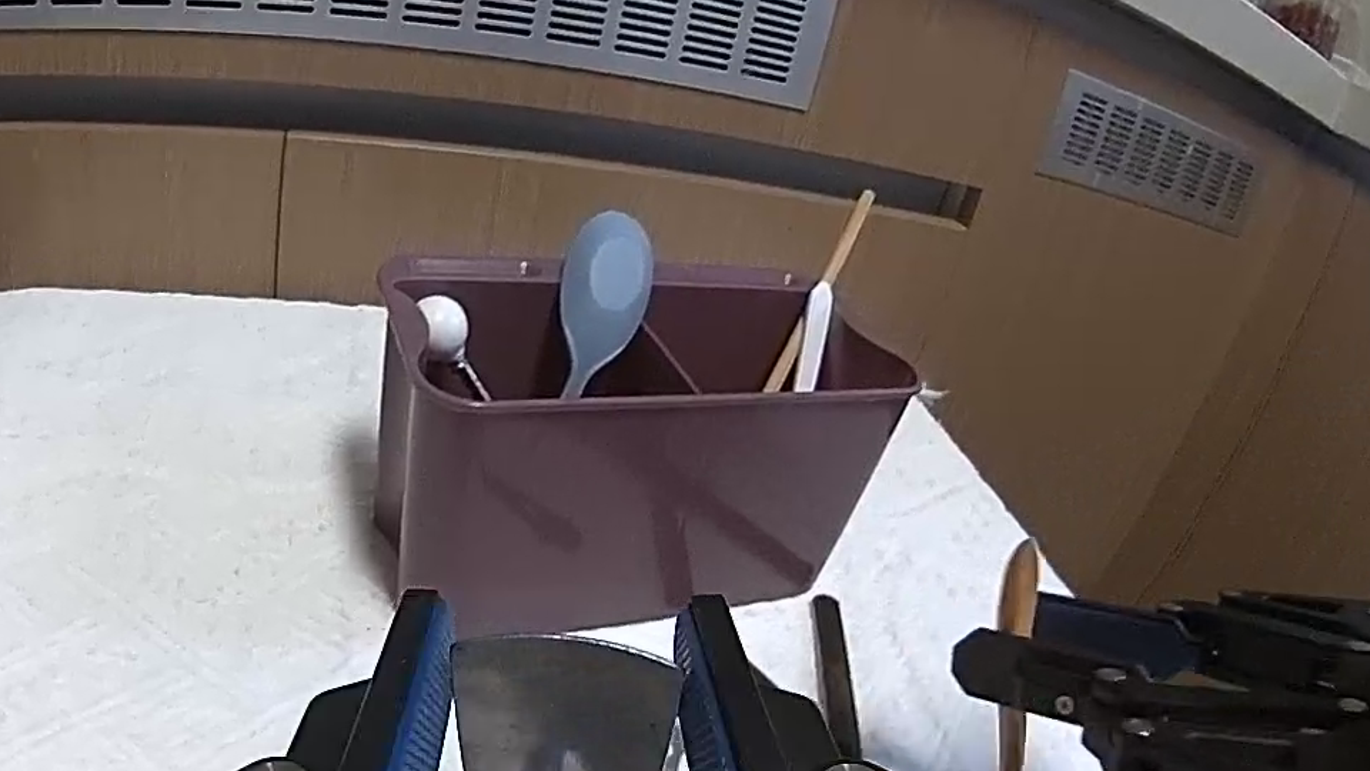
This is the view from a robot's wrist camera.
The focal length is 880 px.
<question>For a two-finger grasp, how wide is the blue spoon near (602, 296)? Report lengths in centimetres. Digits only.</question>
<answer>3.2</answer>
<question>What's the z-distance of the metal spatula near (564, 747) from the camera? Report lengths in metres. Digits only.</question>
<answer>0.122</answer>
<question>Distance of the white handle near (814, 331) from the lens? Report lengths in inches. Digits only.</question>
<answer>13.8</answer>
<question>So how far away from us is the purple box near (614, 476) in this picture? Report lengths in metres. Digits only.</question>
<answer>0.272</answer>
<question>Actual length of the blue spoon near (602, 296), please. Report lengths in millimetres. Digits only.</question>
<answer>58</answer>
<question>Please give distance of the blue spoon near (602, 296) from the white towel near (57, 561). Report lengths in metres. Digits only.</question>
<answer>0.224</answer>
